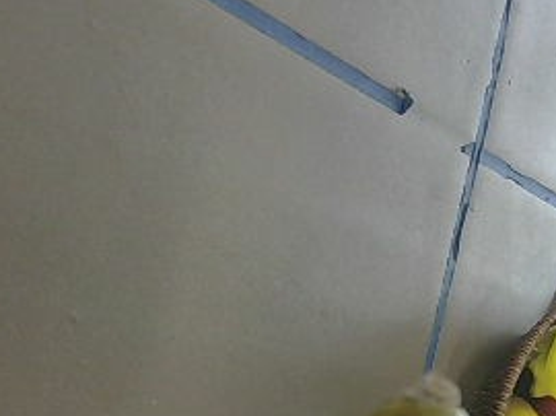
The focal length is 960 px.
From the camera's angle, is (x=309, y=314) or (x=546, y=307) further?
(x=546, y=307)

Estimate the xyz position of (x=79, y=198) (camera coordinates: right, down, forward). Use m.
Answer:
(-0.085, -0.004, 0.419)

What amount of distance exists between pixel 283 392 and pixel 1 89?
22.9 centimetres

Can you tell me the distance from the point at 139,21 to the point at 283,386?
21.0 cm

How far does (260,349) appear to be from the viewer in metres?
0.510

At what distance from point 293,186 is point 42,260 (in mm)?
156

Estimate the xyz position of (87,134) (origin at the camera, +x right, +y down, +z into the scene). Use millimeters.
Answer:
(-81, -31, 420)

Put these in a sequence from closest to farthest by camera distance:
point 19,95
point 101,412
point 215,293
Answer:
point 19,95, point 101,412, point 215,293

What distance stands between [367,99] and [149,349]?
0.201m

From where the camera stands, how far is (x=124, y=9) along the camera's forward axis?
1.410 ft

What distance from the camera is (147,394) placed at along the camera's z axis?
45.5 cm

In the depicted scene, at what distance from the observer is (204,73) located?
0.466 metres

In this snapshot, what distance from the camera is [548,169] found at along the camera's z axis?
725 millimetres

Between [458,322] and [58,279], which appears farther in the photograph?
[458,322]

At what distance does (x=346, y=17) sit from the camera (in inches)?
21.21

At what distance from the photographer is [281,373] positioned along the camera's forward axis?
0.522 metres

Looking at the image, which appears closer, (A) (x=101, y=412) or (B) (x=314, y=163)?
(A) (x=101, y=412)

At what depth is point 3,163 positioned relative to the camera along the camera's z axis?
392mm

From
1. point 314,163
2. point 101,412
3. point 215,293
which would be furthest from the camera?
point 314,163

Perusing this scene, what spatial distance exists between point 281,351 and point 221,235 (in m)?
0.081

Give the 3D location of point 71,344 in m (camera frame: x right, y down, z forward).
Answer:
(-0.090, 0.060, 0.421)

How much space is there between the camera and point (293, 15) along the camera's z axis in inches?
19.96

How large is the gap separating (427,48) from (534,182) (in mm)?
171
